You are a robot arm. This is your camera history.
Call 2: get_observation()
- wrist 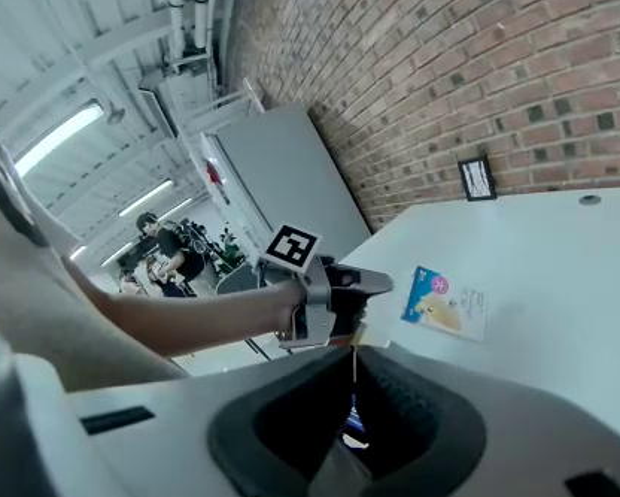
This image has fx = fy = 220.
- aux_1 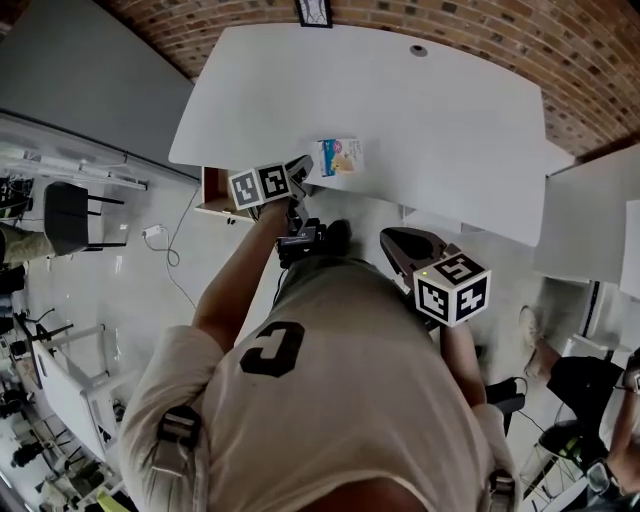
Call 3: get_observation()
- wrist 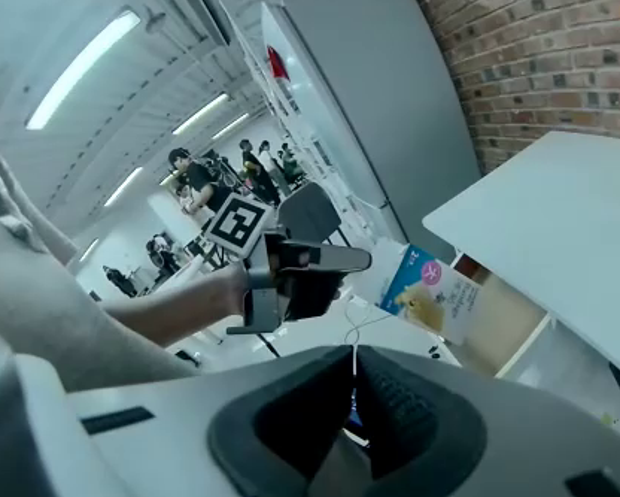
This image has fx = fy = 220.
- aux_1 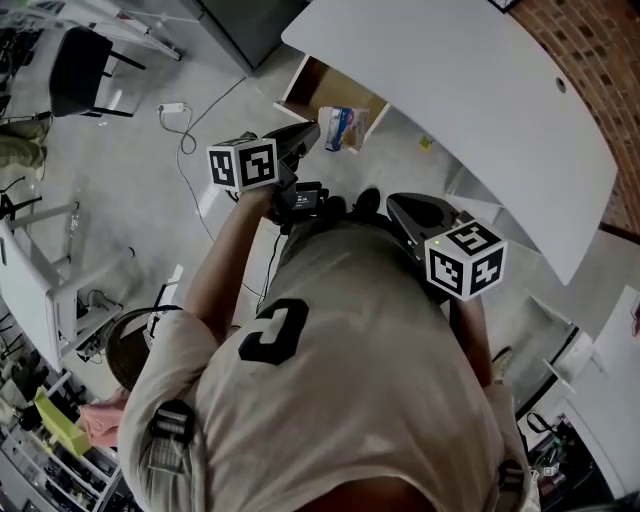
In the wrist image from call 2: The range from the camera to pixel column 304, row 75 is 108.0 cm.
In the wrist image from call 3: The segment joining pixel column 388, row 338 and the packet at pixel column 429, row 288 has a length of 113.5 cm.
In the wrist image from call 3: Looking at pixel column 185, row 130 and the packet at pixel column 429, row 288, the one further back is pixel column 185, row 130.
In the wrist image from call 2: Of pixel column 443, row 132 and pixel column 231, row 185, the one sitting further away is pixel column 231, row 185.
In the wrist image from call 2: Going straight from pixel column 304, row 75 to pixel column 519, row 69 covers 107.4 cm.
